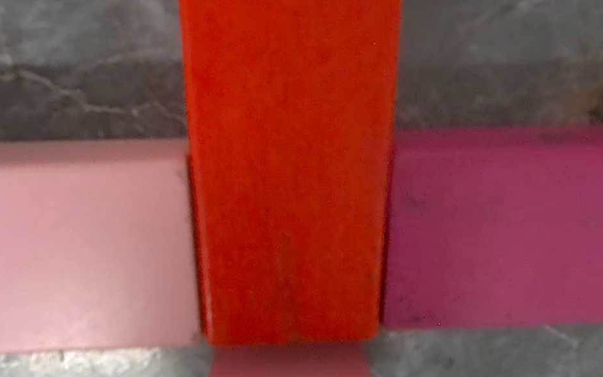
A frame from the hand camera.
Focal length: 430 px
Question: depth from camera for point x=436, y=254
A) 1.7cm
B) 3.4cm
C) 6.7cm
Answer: C) 6.7cm

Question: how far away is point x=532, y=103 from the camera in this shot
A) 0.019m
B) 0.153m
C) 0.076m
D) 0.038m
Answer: C) 0.076m

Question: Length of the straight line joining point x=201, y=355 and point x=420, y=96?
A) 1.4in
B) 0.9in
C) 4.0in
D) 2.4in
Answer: D) 2.4in

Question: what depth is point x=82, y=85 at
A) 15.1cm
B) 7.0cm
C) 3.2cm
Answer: B) 7.0cm

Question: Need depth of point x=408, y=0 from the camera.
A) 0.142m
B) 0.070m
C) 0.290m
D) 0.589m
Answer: B) 0.070m

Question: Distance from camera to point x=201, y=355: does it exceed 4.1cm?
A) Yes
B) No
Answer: A) Yes

